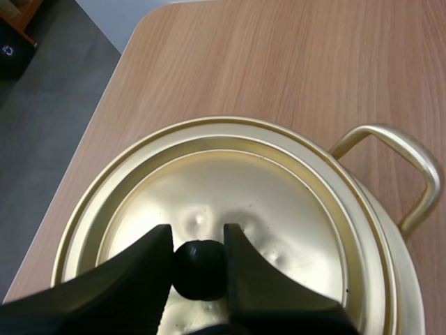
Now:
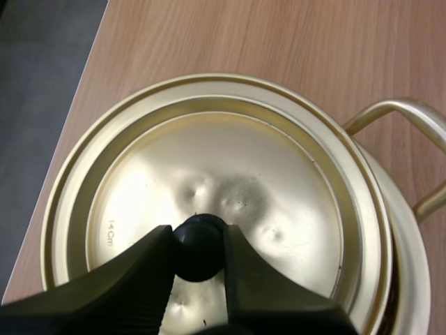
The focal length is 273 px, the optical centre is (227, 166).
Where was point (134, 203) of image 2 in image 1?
[131, 230]
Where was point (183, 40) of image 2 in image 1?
[186, 86]
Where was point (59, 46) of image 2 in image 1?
[74, 95]
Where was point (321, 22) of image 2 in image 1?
[309, 71]
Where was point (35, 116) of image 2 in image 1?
[44, 158]
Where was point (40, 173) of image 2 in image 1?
[42, 214]
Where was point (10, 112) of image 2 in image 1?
[21, 154]
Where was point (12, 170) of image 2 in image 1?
[15, 211]
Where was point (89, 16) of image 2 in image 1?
[104, 69]
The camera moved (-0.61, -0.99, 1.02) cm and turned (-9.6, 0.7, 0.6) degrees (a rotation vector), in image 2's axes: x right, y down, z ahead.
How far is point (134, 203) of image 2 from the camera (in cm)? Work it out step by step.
Match in image 1: (131, 230)
Lens distortion: small
Corrected for the turn = (131, 230) rotated by (9.6, -0.7, -0.6) degrees = (130, 184)
Shift in y = 184 - 203 = -19 px
Pixels from centre = 184 - 166 = 18 px
Depth = (focal length * move down - pixels from centre * move ahead) / shift = (273 * (-0.99) - 18 * 1.02) / (-19) = (-270.27 - 18.36) / (-19) = -288.63 / (-19) = 15.2 cm
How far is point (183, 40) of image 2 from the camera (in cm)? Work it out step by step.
Match in image 1: (186, 86)
Lens distortion: small
Corrected for the turn = (186, 86) rotated by (9.6, -0.7, -0.6) degrees = (179, 34)
Shift in y = 34 - 40 = -6 px, too small to triangulate
Depth by eye ~ 26.1 cm
